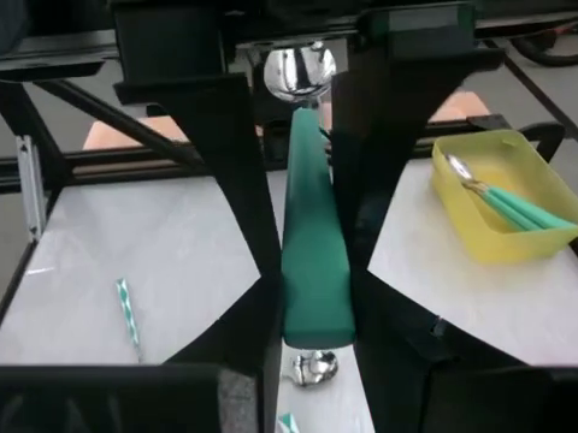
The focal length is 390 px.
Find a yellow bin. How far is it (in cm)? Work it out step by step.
Pixel: (507, 164)
Opposite edges: (445, 137), (549, 254)
Size in the image = √((549 − 445)² + (254 − 137)²) = 157 px
Real size ≈ 20.9 cm
Distance = focal length × real size / size in the image = 390 × 20.9 / 157 = 51.9 cm
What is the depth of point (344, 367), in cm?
41.4
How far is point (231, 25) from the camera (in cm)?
9.6
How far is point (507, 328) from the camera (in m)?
0.432
